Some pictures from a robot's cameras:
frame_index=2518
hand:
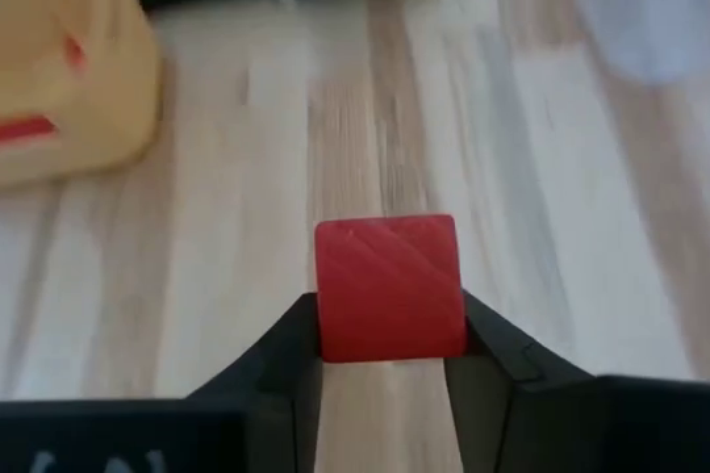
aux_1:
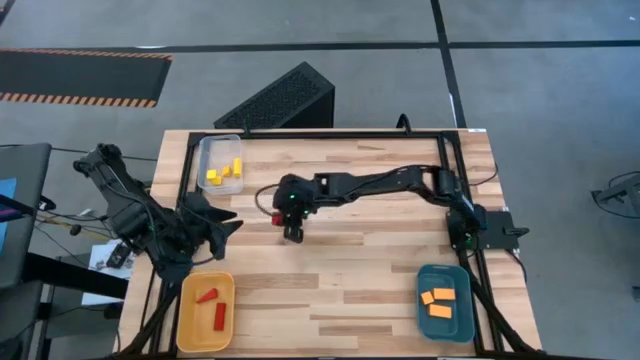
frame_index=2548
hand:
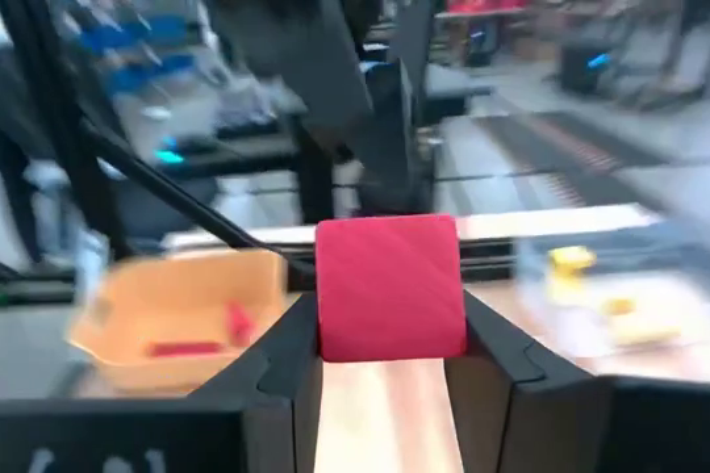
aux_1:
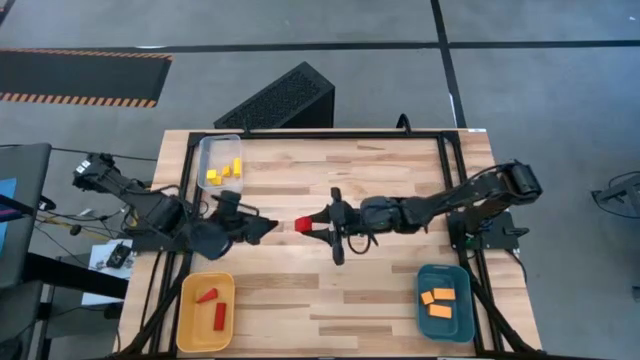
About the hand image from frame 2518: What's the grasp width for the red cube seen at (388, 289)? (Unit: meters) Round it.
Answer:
0.03 m
